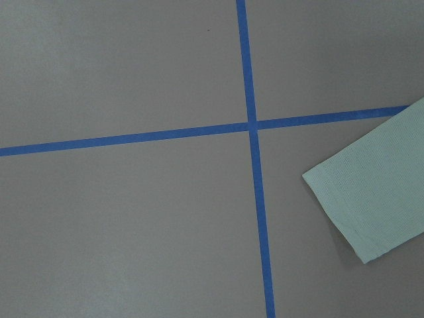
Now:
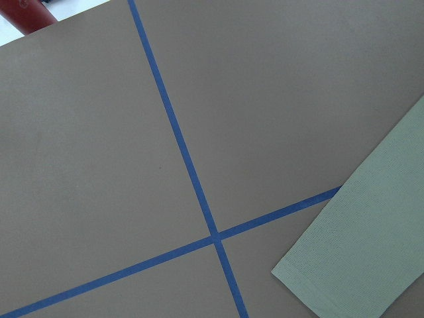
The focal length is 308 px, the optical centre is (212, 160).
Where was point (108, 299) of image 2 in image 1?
[123, 159]
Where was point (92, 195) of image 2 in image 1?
[123, 43]
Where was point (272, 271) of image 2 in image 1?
[303, 175]
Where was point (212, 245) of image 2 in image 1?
[247, 132]
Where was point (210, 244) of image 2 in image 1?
[244, 130]
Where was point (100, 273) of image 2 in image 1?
[118, 131]
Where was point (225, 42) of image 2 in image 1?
out of view
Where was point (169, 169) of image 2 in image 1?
[219, 35]
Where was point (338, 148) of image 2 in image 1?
[422, 61]
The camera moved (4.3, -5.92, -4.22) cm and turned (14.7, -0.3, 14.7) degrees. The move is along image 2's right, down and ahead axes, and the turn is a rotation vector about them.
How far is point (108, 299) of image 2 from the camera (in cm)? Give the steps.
Same point in image 1: (123, 159)
Lens distortion: small
Corrected for the turn = (123, 159) rotated by (-14.7, 0.3, -14.7) degrees = (134, 263)
Disparity in y = 263 - 299 = -36 px
Pixels from centre = 263 - 160 = 103 px
Depth = (focal length × move down - pixels from centre × move ahead) / disparity = (308 × (-5.92) - 103 × (-4.22)) / (-36) = (-1823.36 - (-434.66)) / (-36) = -1388.7 / (-36) = 38.6 cm
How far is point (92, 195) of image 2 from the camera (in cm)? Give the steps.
Same point in image 1: (123, 43)
Lens distortion: small
Corrected for the turn = (123, 43) rotated by (-14.7, 0.3, -14.7) degrees = (114, 151)
Disparity in y = 151 - 195 = -44 px
Pixels from centre = 151 - 160 = -9 px
Depth = (focal length × move down - pixels from centre × move ahead) / disparity = (308 × (-5.92) - (-9) × (-4.22)) / (-44) = (-1823.36 - 37.98) / (-44) = -1861.34 / (-44) = 42.3 cm
